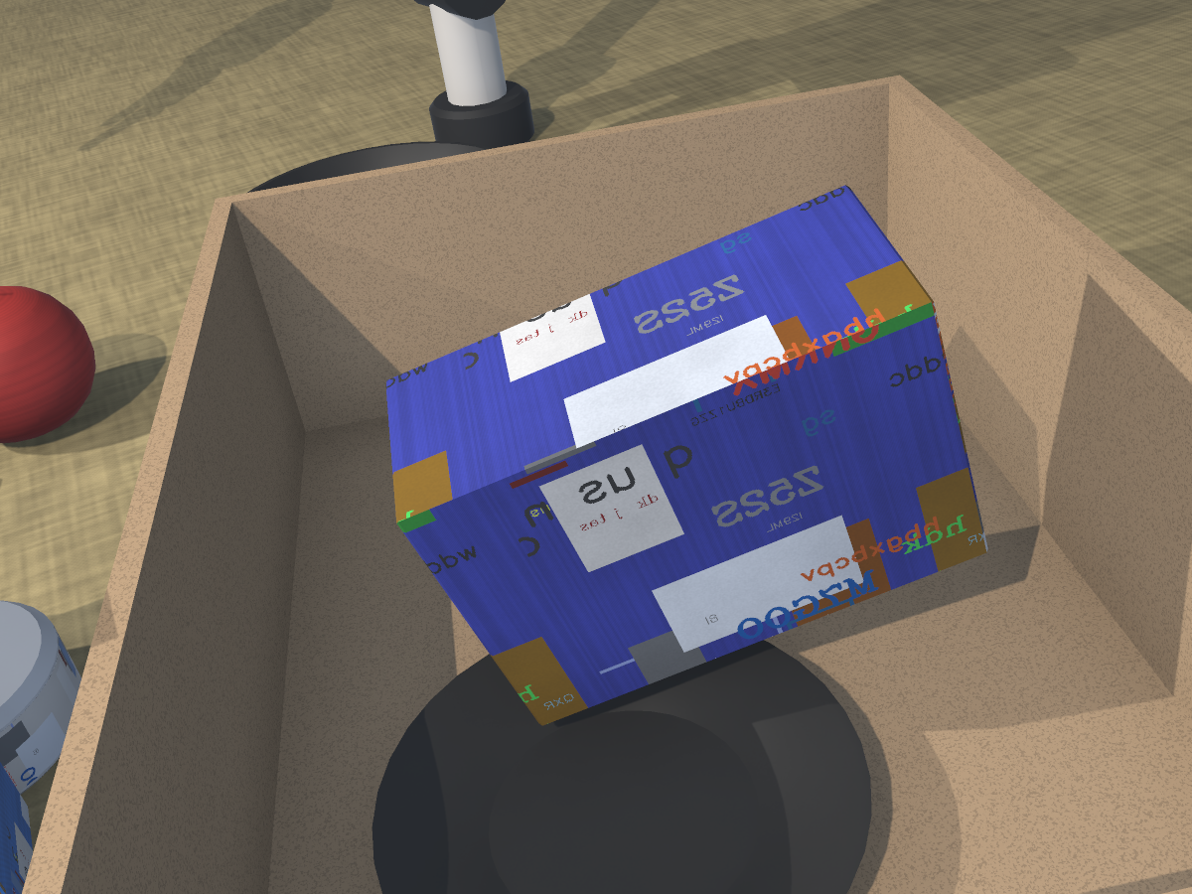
[INFO] the box @ (x=688, y=458)–the point at (x=131, y=121) distance (mm): 853
[INFO] depth of the box @ (x=688, y=458) (mm): 320
[INFO] viewer distance to the point at (x=773, y=764) (mm): 363
[INFO] deeper object, the point at (x=832, y=651) vs the point at (x=131, y=121): point at (x=131, y=121)
